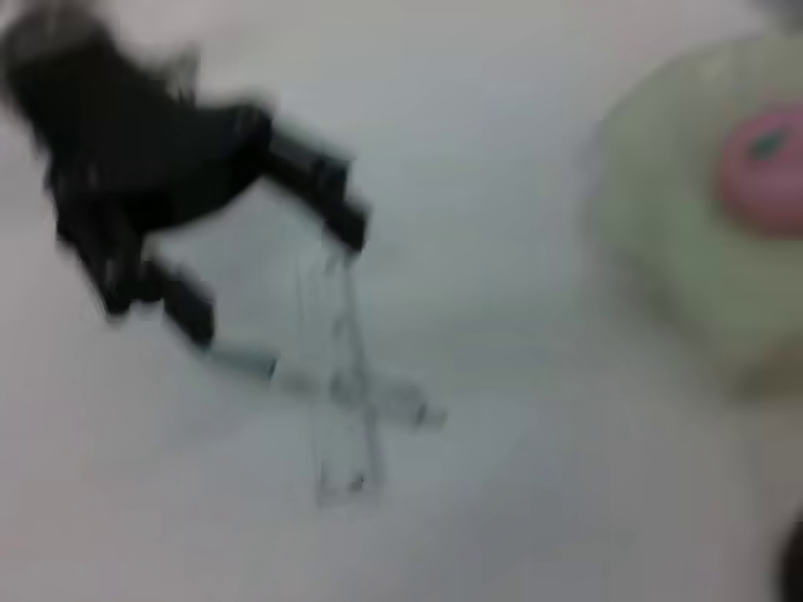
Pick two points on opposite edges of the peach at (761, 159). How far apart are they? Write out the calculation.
Real size ≈ 6.1 cm
Endpoints: (761, 113), (761, 228)
Apparent size = 228 − 113 = 115 px
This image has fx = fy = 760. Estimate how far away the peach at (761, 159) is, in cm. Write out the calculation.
Distance = focal length × real size / apparent size = 760 × 6.1 / 115 = 40.3 cm
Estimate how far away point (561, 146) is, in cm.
48.4
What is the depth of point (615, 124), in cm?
39.8
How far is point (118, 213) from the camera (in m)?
0.313
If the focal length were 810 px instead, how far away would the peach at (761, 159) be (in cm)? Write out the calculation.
Distance = focal length × real size / apparent size = 810 × 6.1 / 115 = 43.0 cm
